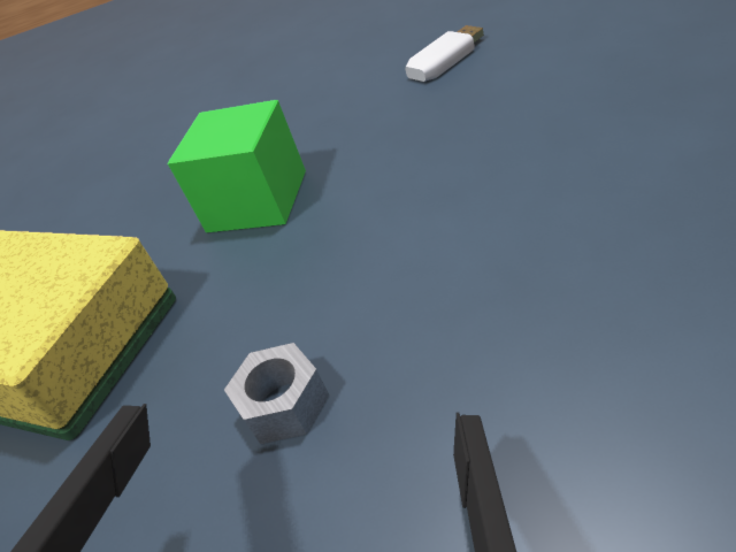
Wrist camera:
sideways alignment to the block located at (239, 167) ... 3.7 cm left
Hand cam up/down from the tool axis for the block located at (239, 167) ... up
fingertips → the sponge located at (71, 324) ... 9.8 cm
TCP correction for point (711, 93) ... 15.4 cm right; 7.5 cm up
the nut lateral offset from jaws ... 1.6 cm left
gripper advance to level with the block located at (239, 167) ... 11.6 cm
